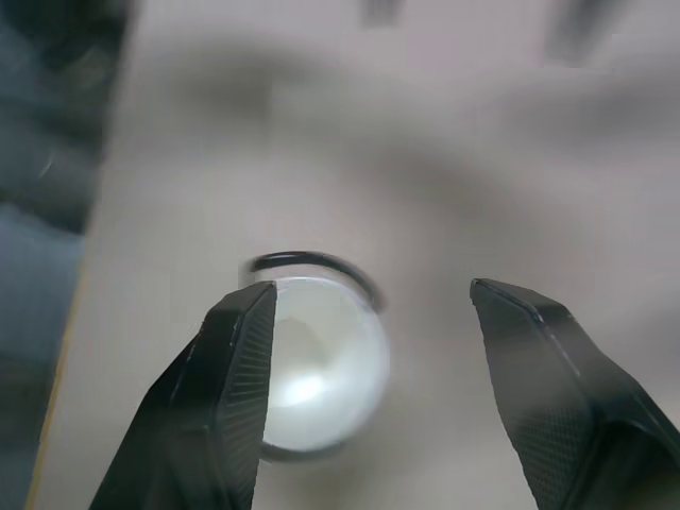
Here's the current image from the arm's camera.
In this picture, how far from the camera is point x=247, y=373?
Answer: approx. 3 inches
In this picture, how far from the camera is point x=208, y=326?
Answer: approx. 3 inches
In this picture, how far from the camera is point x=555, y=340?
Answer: approx. 3 inches
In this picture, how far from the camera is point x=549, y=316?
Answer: approx. 3 inches
